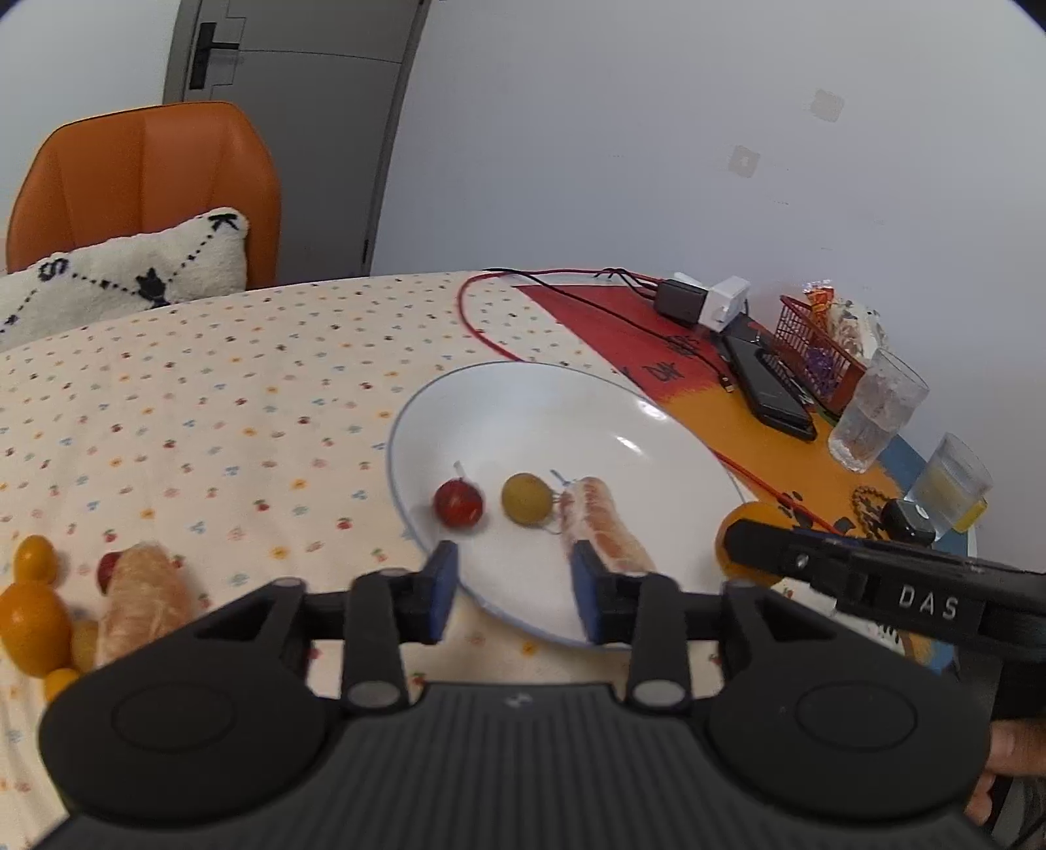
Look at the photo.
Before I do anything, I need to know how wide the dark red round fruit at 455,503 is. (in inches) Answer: 1.0 inches
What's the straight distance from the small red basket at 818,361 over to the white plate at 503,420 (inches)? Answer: 19.9 inches
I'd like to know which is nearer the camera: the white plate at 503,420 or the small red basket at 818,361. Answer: the white plate
